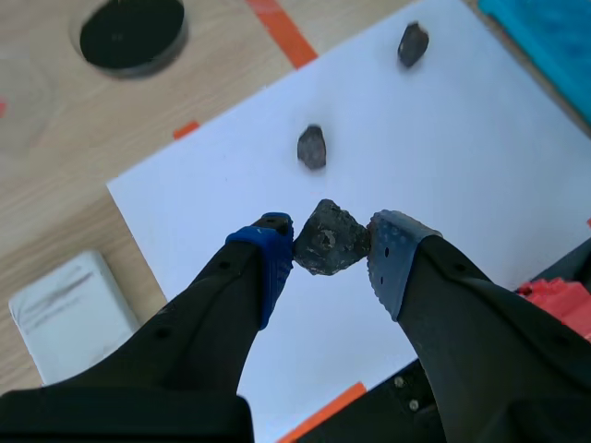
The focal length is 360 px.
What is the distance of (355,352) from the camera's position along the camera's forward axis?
222 mm

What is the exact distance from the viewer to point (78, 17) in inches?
11.01

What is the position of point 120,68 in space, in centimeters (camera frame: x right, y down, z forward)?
(-13.1, -11.8, 26.5)

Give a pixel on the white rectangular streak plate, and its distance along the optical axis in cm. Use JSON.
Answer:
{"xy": [69, 315], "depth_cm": 22.2}

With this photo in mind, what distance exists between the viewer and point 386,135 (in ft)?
0.819

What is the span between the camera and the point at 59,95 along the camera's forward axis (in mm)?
267

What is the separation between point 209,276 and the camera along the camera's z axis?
0.097 metres

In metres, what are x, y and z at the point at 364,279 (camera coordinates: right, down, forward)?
(0.042, 0.032, 0.231)

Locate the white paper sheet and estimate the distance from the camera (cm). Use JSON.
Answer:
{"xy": [462, 166], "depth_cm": 24.3}

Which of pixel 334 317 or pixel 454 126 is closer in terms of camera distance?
pixel 334 317

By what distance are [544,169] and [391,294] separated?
0.616 feet

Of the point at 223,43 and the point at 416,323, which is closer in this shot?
the point at 416,323

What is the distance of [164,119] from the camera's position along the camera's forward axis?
0.260 m

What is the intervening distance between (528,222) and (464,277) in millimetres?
177

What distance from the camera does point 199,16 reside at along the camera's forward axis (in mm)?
276

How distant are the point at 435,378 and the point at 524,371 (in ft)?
0.122

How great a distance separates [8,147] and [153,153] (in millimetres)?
108

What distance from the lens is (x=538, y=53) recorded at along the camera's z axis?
24.8 centimetres
